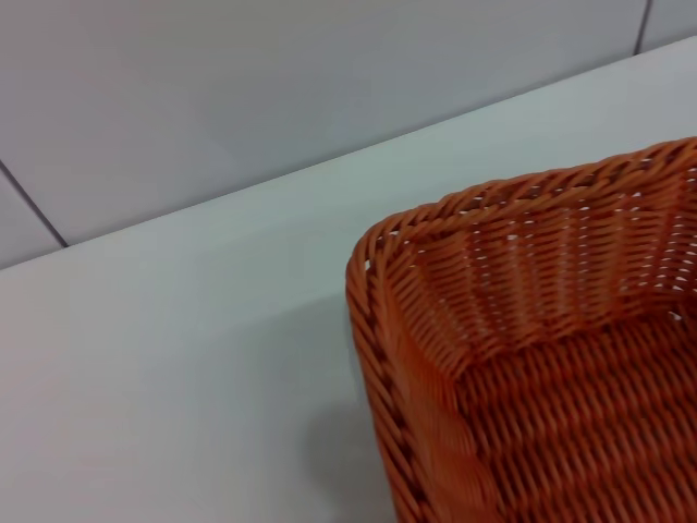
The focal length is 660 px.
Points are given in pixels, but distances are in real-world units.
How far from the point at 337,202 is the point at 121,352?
0.17 metres

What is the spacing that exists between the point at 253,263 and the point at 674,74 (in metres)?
0.33

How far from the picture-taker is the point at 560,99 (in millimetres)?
480

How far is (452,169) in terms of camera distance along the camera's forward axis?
46.4cm

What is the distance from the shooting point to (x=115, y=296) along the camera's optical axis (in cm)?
44.3

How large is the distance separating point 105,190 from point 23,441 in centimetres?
16.8

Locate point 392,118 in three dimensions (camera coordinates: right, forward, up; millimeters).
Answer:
(36, 471, 104)

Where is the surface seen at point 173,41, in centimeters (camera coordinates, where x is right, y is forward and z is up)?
(-9.4, 37.5, 12.5)

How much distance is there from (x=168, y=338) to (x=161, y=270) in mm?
54

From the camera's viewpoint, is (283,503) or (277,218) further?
(277,218)

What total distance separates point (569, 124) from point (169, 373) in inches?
12.39

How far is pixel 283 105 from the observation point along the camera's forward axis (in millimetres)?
436

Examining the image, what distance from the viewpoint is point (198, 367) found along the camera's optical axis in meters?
0.40

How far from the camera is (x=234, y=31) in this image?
38.0cm

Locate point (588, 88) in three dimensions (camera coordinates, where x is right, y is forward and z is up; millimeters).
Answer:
(178, 481, 126)

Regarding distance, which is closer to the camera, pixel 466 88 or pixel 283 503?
pixel 283 503

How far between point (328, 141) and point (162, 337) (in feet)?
0.58

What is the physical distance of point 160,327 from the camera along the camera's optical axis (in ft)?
1.39

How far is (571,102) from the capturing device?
47.6 cm

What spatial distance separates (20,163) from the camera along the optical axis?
1.353 feet

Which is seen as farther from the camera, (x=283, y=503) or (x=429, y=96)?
(x=429, y=96)
